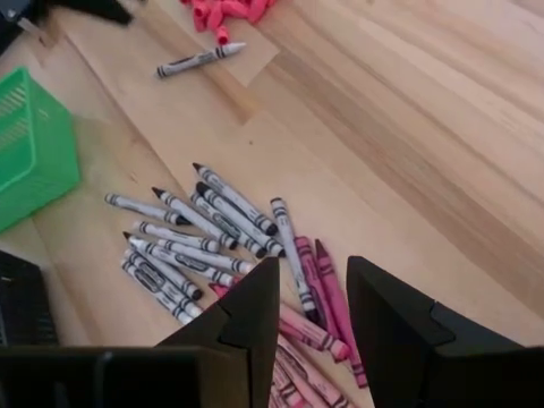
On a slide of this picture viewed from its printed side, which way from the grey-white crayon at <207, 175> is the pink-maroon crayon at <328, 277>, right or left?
right
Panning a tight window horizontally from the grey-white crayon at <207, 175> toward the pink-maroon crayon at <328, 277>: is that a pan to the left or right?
right
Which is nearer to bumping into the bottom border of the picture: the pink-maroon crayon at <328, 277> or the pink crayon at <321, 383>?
the pink crayon
